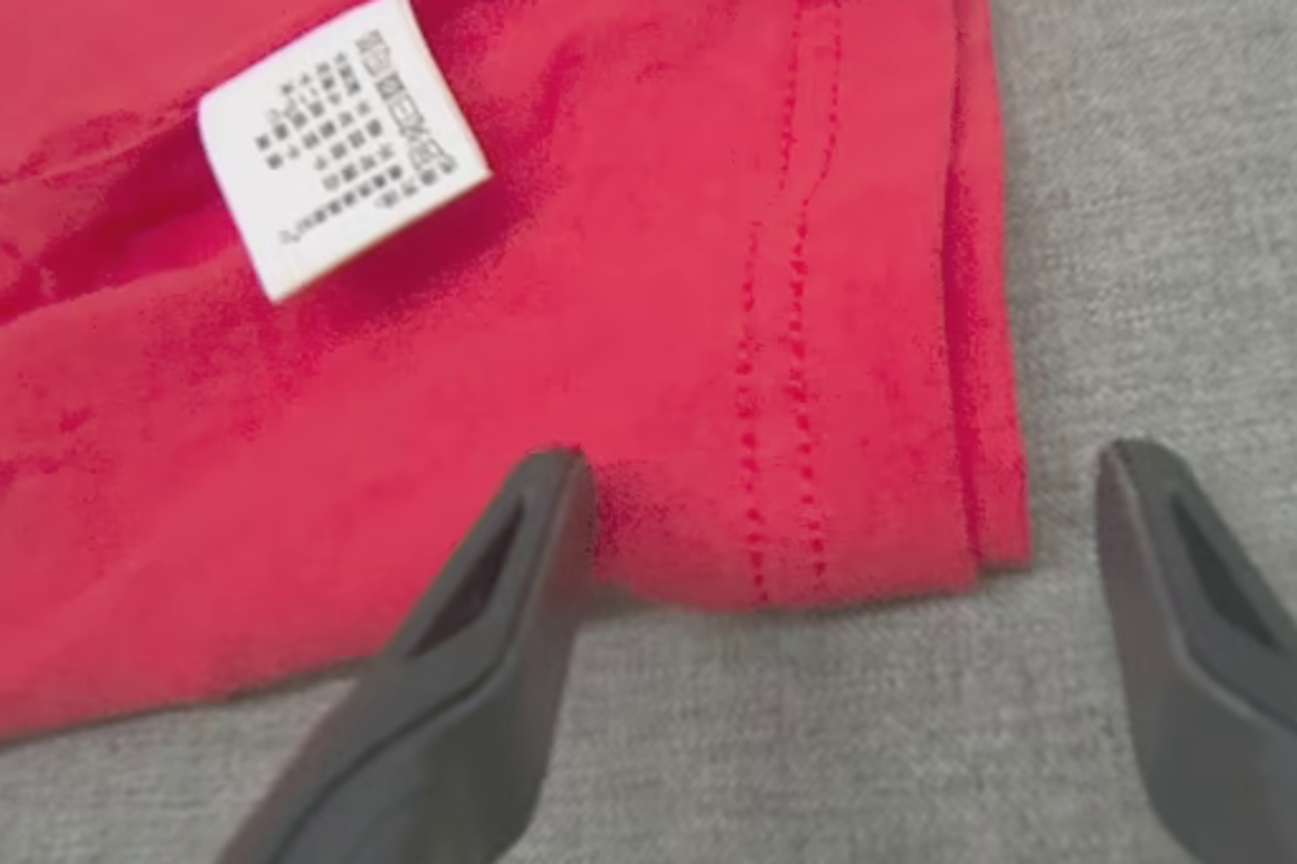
i need the depth for the white care tag at (343,143)
[centimeters] Roughly is fine. Reply in plain English. Answer: It's roughly 12 cm from the lens.
Would the white care tag at (343,143) go between two walls 1.2 cm apart? Write 1 for yes and 0 for no. Answer: 0
